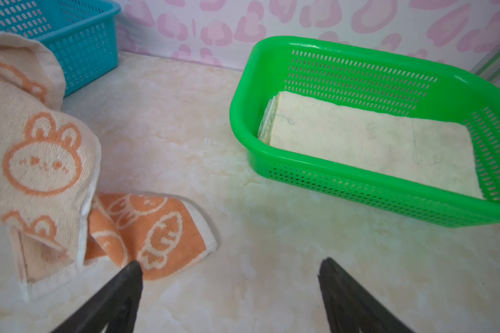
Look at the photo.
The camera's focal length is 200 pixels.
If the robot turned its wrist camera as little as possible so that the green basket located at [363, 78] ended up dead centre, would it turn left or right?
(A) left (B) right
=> B
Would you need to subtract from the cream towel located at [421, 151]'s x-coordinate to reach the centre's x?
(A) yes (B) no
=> A
